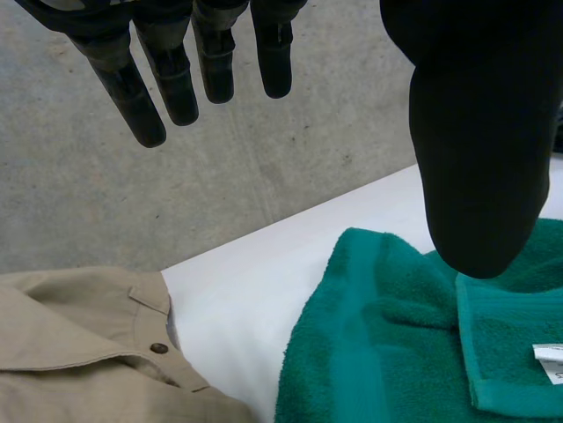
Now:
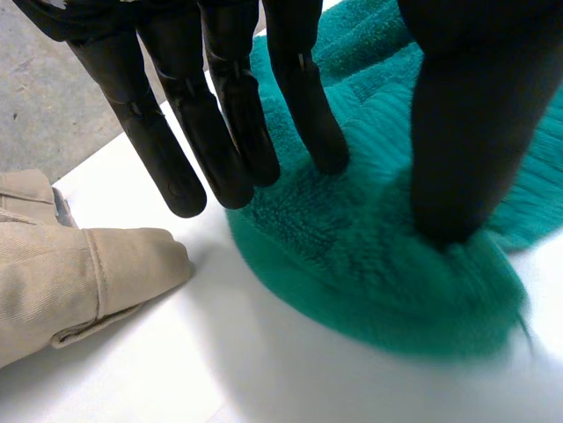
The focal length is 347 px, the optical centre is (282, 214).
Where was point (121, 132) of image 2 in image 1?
[223, 243]
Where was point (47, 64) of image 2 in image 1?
[191, 186]
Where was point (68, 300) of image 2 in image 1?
out of view
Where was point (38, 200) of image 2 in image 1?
[159, 310]
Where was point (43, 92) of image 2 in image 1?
[182, 204]
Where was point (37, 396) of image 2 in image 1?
out of view
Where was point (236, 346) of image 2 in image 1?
out of view
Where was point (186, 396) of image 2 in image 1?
out of view
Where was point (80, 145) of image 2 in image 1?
[190, 246]
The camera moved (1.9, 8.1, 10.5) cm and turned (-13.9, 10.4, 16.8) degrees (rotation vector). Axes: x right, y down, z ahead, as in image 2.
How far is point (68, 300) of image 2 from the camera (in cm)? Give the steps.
In image 1: out of view, so can't triangulate
Depth ≈ 13.0 cm
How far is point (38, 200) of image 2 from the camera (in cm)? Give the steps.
In image 1: (159, 310)
Lens distortion: small
With the camera's turn undone = (159, 310) rotated by (13.9, -10.4, -16.8) degrees = (114, 269)
Shift in x = 114 − 38 = 76 px
Pixels from centre = 114 − 282 = -168 px
Depth = (focal length × move right − pixels from centre × move ahead) / shift = (347 × 1.9 − (-168) × 10.5) / 76 = (659.3 − (-1764)) / 76 = 2423.3 / 76 = 31.9 cm
